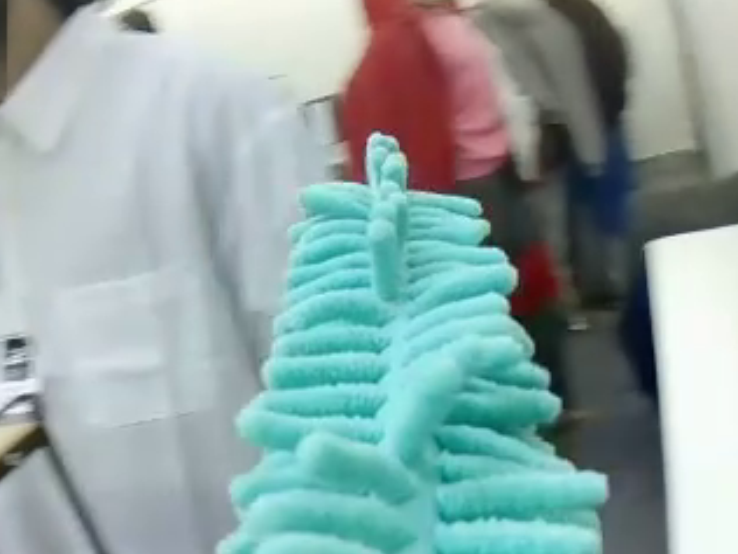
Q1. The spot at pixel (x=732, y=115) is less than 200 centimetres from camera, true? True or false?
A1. false

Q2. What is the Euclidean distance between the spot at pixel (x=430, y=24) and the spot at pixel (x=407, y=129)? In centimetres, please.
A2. 32.4 centimetres

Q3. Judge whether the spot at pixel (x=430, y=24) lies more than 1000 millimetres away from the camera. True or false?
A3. true

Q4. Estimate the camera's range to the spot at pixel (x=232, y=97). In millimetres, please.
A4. 704 millimetres

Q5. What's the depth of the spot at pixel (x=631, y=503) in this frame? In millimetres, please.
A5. 2103 millimetres

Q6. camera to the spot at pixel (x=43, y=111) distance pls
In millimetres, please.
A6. 695 millimetres

